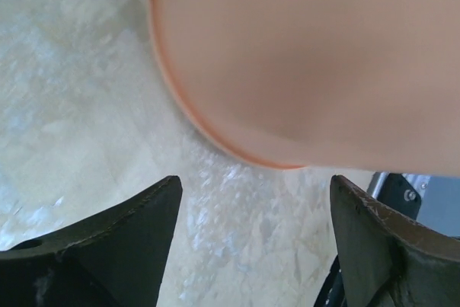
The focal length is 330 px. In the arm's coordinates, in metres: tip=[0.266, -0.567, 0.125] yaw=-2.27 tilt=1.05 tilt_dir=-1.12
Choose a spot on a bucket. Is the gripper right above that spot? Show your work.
Bucket: pixel (404, 48)
Spot straight below the gripper: (175, 169)
Offset right in the image ≈ 0.030 m
Offset up in the image ≈ 0.053 m
Image right, in the arm's axes = (cos(yaw), sin(yaw)) = (cos(-2.27), sin(-2.27)) = (-0.644, -0.765)
Image up, in the arm's axes = (-sin(yaw), cos(yaw)) = (0.765, -0.644)
Move = offset right × image right + offset up × image up = 0.030 × (-0.644, -0.765) + 0.053 × (0.765, -0.644) = (0.021, -0.057) m
Target = tip + move = (0.266, -0.567) + (0.021, -0.057) = (0.287, -0.624) m
Distance to move = √(0.021² + (-0.057)²) = 0.061 m
Lined up (within 0.02 m)? 0.061 ≥ 0.02, so no
